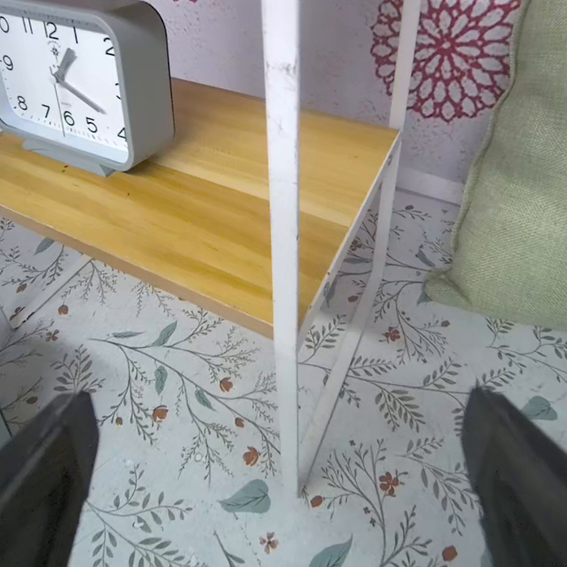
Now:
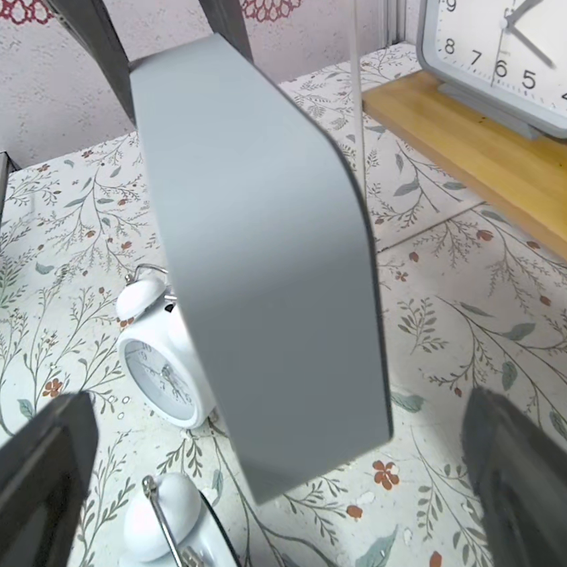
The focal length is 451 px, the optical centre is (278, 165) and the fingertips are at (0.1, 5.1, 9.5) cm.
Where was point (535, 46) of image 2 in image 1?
[85, 96]
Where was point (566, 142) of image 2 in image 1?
[133, 172]
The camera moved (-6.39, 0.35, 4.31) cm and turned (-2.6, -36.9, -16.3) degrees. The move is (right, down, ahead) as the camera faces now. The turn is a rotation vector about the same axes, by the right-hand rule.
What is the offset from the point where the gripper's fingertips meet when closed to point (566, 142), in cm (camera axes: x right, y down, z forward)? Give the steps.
In image 1: (133, 172)
Lens distortion: small
Without the rotation = (133, 172) rotated by (2.6, 36.9, 16.3) degrees = (437, 152)
Disparity in x = 437 - 566 = -129 px
Pixels from centre = 437 - 278 = 159 px
Depth = (focal length · move right - pixels from centre · move ahead) / disparity = (451 · (-6.39) - 159 · 4.31) / (-129) = (-2881.89 - 685.29) / (-129) = -3567.18 / (-129) = 27.7 cm
Right of the camera = (x - centre x) · depth / focal length = (566 - 278) · 27.7 / 451 = 17.7 cm
Down from the camera = (y - centre y) · depth / focal length = (142 - 165) · 27.7 / 451 = -1.4 cm
Offset = (right, down, depth) - fingertips = (17.7, -1.4, 27.7) - (0.1, 5.1, 9.5) = (17.6, -6.5, 18.2) cm
Between the fingers? no
